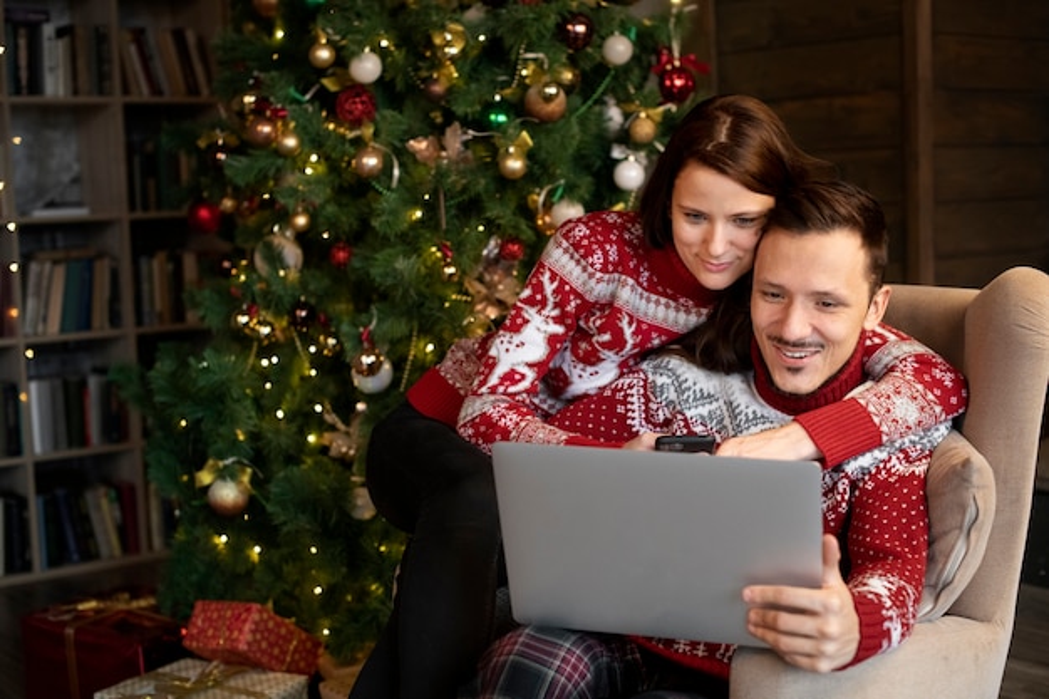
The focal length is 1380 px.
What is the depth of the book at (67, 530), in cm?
420.3
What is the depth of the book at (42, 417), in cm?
417.2
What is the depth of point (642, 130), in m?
2.87
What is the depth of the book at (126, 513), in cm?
430.5
